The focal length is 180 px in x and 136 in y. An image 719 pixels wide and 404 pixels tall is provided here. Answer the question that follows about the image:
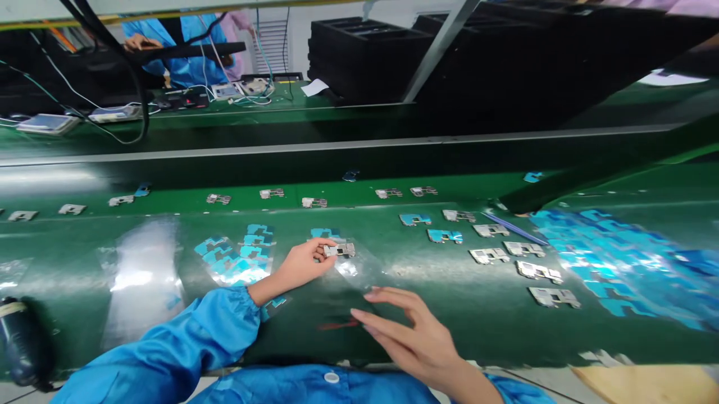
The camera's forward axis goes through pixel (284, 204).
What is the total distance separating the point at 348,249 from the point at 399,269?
120 millimetres

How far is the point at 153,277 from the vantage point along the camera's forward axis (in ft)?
1.280

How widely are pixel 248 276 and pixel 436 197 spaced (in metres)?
0.557

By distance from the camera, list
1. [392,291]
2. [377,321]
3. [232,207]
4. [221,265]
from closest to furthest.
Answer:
[377,321]
[392,291]
[221,265]
[232,207]

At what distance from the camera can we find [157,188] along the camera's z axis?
0.782 m

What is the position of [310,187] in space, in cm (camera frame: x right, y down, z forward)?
(7.6, -6.8, 52.5)

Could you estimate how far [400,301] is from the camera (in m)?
0.214

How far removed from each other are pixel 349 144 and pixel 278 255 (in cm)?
59.9

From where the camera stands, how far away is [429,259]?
388mm

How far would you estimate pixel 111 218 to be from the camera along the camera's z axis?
0.492 m

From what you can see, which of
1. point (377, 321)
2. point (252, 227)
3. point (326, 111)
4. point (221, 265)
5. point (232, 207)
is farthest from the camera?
point (326, 111)

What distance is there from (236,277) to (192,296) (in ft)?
0.327

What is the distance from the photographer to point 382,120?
0.851 meters

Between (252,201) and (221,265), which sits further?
(252,201)

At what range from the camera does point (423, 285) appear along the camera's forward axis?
0.354 meters

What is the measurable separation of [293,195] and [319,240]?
204mm

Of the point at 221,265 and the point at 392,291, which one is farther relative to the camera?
the point at 221,265

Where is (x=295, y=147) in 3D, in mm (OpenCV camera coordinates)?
(46, -324, 763)

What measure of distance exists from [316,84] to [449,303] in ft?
3.725

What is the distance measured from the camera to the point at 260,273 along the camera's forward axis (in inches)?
15.10

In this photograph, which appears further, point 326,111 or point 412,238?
point 326,111

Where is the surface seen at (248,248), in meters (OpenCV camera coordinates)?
(-0.086, 0.134, 0.417)

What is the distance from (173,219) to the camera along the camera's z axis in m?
0.475
